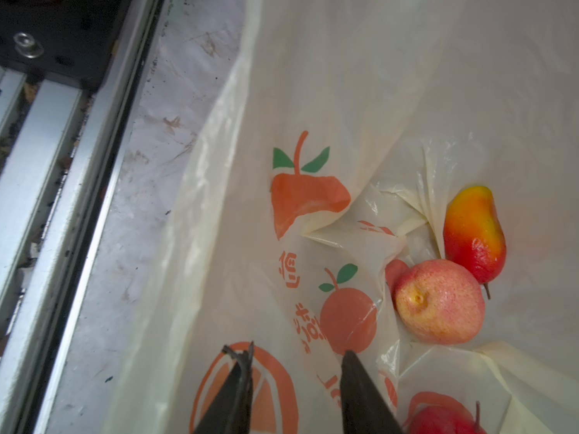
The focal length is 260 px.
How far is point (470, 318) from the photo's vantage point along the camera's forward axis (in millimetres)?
187

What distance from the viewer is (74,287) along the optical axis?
15.7cm

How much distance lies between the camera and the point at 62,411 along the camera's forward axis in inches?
5.43

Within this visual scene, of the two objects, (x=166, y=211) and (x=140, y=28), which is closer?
(x=166, y=211)

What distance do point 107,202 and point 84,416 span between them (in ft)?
0.366

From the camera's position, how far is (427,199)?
9.68 inches

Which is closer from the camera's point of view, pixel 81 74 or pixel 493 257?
pixel 81 74

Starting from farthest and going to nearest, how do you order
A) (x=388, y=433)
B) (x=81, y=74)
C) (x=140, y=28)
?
(x=140, y=28) > (x=81, y=74) > (x=388, y=433)

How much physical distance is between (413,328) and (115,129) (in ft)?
0.846

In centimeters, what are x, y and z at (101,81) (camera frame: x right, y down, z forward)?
(-13.1, -8.9, 18.7)

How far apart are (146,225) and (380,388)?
0.193 m

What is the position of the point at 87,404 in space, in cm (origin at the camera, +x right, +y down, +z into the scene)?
(-10.7, 9.3, 14.1)

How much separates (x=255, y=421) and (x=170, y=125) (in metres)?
0.186

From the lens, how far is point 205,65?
0.219 metres

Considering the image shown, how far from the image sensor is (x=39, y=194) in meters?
0.160

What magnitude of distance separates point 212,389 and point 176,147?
0.492 feet

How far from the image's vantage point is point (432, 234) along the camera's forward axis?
0.826ft

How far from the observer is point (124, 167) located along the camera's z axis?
17.9 centimetres

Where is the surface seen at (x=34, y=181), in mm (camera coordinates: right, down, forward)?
(-153, -20, 161)

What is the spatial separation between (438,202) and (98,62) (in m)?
0.294

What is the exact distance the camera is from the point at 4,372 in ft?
0.449

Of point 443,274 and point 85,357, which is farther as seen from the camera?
point 443,274

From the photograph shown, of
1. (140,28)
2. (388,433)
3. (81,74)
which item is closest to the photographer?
(388,433)
